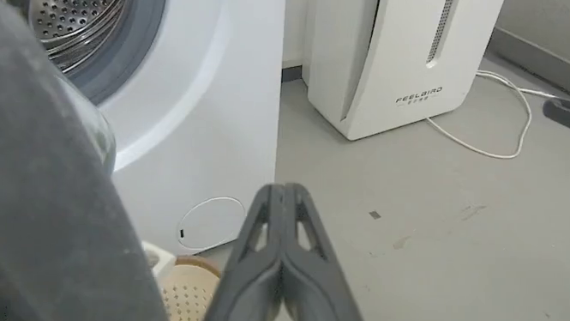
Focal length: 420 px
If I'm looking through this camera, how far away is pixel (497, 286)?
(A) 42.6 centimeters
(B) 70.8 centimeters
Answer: B
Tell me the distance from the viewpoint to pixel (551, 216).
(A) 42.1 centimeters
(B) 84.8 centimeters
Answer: B
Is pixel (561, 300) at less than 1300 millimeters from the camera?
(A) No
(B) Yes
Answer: B
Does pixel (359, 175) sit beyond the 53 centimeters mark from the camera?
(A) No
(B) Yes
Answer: B
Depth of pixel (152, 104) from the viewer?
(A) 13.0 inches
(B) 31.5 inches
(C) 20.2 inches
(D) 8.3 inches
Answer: C
